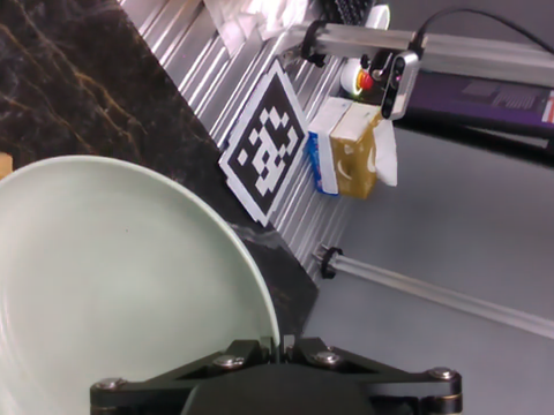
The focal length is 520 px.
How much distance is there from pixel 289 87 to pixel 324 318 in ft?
2.031

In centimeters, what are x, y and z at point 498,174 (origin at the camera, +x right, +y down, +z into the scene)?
(53.6, -8.0, 125.7)

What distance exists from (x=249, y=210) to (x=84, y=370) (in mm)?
509

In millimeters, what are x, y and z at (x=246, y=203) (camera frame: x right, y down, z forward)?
(-42, -6, 710)

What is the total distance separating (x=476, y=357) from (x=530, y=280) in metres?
0.210

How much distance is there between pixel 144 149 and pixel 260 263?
32.9 cm

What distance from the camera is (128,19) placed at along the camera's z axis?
46.5cm

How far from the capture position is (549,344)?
1.016 metres

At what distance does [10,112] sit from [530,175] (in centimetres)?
116.0

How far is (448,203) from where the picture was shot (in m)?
1.250

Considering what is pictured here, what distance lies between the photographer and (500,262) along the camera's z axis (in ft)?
3.747

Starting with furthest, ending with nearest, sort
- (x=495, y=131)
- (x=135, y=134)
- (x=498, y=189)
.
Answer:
(x=498, y=189) > (x=495, y=131) > (x=135, y=134)

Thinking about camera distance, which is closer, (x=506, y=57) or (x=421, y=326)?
(x=506, y=57)

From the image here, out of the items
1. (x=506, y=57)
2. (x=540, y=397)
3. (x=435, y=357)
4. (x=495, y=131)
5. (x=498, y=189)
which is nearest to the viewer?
(x=506, y=57)

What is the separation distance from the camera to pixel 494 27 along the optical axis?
1.456m

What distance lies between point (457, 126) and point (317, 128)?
0.264 metres

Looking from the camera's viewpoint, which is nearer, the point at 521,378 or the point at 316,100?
the point at 316,100

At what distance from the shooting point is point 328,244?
3.418 ft

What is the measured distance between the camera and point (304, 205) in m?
0.886

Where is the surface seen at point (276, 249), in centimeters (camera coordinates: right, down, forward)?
(-0.1, 6.8, 83.5)

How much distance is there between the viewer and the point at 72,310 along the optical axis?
21.4 centimetres

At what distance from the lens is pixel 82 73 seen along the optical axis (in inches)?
17.23

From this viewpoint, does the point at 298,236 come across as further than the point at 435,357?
No
